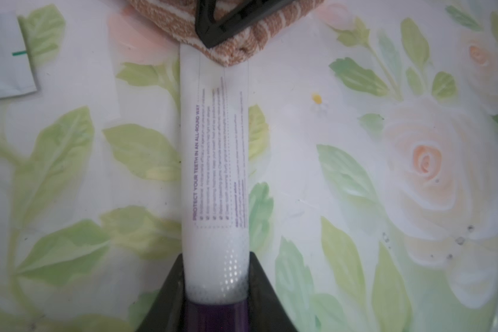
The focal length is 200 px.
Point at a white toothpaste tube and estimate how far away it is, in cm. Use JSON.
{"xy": [213, 165], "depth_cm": 10.2}
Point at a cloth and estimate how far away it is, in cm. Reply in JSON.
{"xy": [232, 37], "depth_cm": 12.0}
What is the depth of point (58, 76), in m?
0.110
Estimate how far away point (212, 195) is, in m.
0.094
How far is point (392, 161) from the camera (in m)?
0.141
